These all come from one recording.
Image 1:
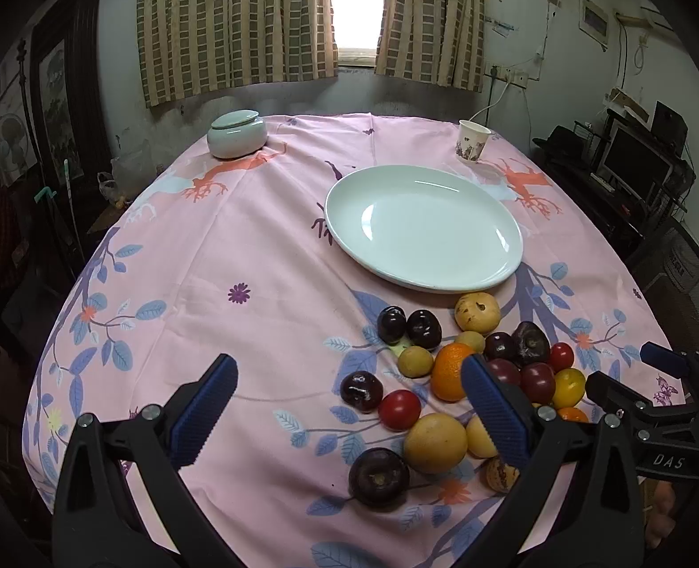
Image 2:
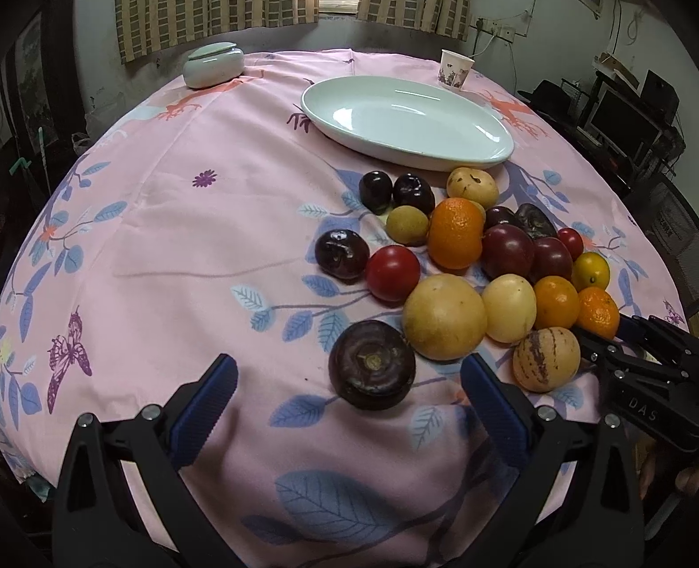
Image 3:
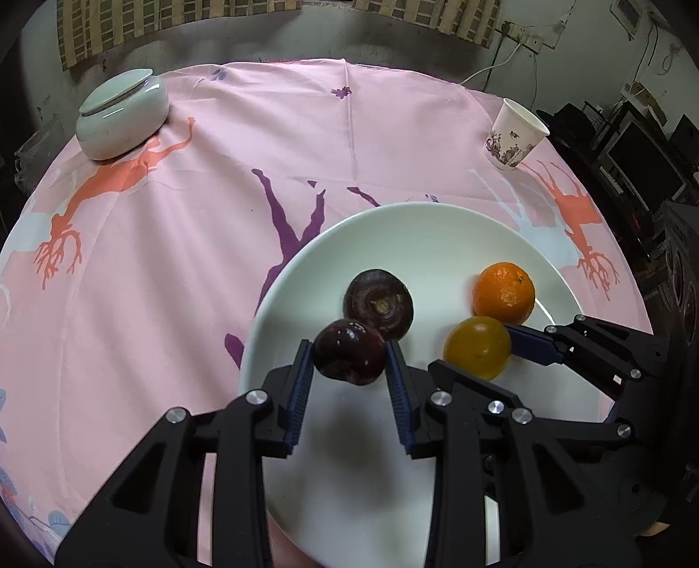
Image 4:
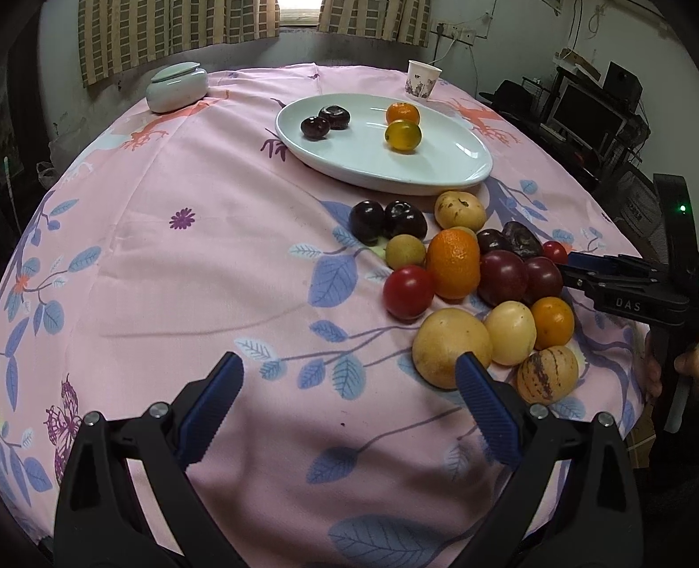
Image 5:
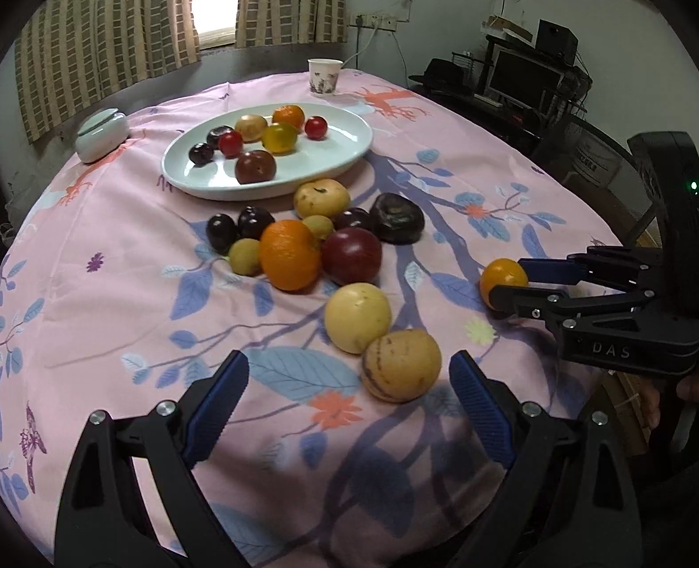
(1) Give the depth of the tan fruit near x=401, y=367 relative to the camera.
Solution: 0.118 meters.
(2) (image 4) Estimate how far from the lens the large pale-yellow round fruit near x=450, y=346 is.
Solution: 0.126 meters.
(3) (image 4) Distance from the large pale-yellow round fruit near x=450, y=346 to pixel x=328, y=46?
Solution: 1.267 meters.
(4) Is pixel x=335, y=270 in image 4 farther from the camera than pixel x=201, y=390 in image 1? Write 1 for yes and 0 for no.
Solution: 1
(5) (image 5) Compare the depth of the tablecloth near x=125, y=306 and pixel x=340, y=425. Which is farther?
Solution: The tablecloth near x=125, y=306.
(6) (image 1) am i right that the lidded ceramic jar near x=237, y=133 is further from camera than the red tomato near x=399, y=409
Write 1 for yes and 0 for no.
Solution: 1
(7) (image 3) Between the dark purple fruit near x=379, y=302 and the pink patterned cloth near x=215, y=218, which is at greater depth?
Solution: The pink patterned cloth.
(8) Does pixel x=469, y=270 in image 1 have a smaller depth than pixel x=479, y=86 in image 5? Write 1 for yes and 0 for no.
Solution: 1
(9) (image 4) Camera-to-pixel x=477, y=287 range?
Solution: 0.176 meters.
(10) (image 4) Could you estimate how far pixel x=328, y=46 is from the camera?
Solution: 0.834 meters.
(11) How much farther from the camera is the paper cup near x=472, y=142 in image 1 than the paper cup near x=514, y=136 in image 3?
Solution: 0.215 meters.
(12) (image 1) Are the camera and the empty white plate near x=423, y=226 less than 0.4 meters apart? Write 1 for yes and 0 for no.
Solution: 1
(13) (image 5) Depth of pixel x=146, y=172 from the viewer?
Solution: 0.274 meters.
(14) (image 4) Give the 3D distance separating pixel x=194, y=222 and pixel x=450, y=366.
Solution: 0.214 meters.
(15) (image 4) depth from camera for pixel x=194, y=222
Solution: 0.197 meters.
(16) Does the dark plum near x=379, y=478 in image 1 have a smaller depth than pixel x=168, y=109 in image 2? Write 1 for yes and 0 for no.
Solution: 1
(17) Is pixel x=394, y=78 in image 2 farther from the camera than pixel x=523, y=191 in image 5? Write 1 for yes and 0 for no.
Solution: 1
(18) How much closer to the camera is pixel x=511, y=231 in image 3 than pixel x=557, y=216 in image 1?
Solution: 0.185 meters.
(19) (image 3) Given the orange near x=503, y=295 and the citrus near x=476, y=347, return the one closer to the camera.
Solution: The citrus.
